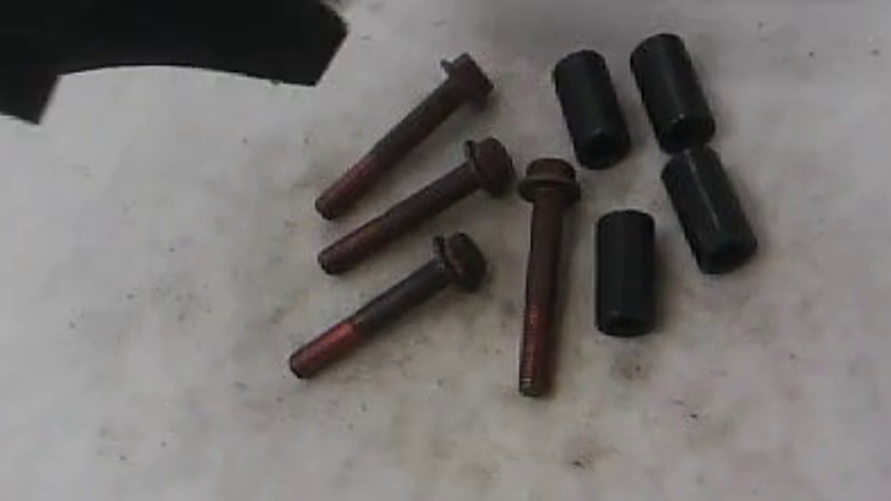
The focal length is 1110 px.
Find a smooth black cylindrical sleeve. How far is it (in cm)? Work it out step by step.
Position in the image: (694, 175)
Opposite edges: (684, 152), (734, 268)
Size in pixels = √((734 - 684)² + (268 - 152)²) = 126 px
Physical size ≈ 3.7 cm
Distance = focal length × physical size / size in pixels = 1110 × 3.7 / 126 = 32.6 cm
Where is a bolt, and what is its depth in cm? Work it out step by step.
Position in the image: (468, 85)
Opposite edges: (318, 197), (480, 69)
Size in pixels = √((480 - 318)² + (197 - 69)²) = 206 px
Physical size ≈ 7.1 cm
Distance = focal length × physical size / size in pixels = 1110 × 7.1 / 206 = 38.3 cm
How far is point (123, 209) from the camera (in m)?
0.434
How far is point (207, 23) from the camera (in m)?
0.272
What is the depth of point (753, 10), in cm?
35.1
